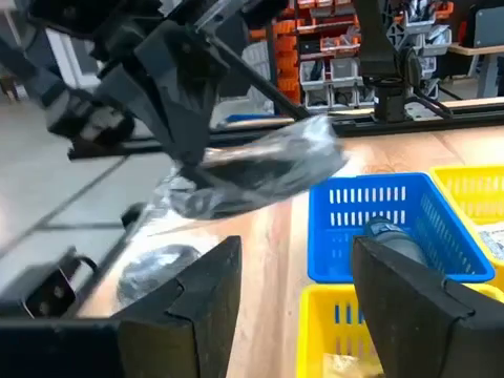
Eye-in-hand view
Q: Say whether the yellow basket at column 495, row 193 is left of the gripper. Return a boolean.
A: false
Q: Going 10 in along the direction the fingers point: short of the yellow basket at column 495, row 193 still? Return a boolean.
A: false
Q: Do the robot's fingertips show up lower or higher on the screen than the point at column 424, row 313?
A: higher
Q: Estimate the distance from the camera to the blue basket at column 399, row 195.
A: about 13.3 in
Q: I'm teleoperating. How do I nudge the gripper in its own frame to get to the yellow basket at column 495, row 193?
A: right: 8.5 in, down: 2.5 in, forward: 8.3 in
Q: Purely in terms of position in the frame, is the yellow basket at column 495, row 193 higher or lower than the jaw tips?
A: higher
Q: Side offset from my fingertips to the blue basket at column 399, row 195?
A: right: 5.0 in
